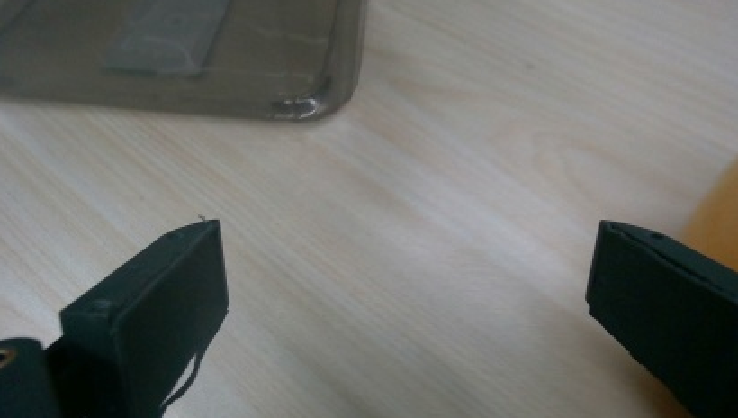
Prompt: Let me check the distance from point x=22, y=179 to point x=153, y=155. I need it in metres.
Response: About 0.053 metres apart.

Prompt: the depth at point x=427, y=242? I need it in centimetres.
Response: 15.8 centimetres.

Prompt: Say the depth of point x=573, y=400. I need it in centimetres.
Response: Somewhere near 13.2 centimetres.

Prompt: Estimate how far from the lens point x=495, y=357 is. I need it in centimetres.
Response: Depth: 13.8 centimetres.

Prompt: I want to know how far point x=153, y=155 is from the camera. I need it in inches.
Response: The depth is 6.8 inches.

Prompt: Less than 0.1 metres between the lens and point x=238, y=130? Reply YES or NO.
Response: NO

